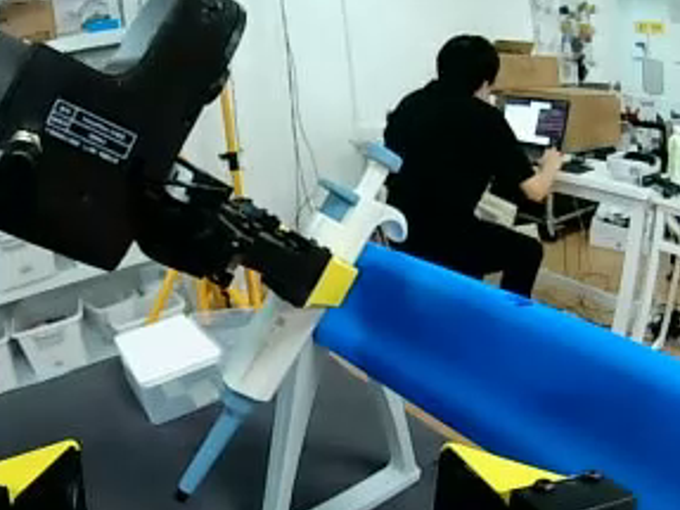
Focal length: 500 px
Give the 3D distance separating the point at <264, 335> and the point at <650, 466>. Answer in cm. Just the number.
18.9
I'd like the distance from the camera to the point at <517, 13>. Answer in cm. Just the number.
358.1
Estimate the distance between the camera and the point at <264, 335>. Answer in cm. Just the number.
24.9
